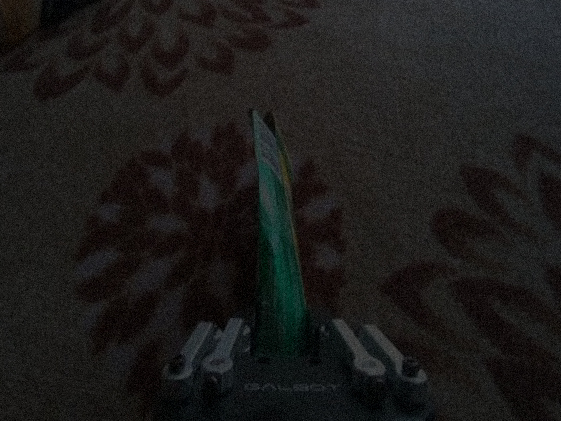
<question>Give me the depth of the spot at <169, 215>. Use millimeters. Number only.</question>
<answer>286</answer>
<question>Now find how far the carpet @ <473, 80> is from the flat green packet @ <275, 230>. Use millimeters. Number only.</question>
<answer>323</answer>
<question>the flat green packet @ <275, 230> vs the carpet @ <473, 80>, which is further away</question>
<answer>carpet</answer>
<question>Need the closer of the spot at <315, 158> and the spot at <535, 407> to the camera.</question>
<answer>spot at <535, 407></answer>
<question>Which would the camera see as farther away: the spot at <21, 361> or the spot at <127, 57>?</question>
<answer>spot at <127, 57></answer>
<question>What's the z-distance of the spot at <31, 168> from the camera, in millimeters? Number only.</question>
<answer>306</answer>
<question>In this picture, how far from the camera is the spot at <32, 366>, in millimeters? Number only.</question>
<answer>217</answer>
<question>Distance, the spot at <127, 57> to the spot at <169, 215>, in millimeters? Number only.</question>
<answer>207</answer>
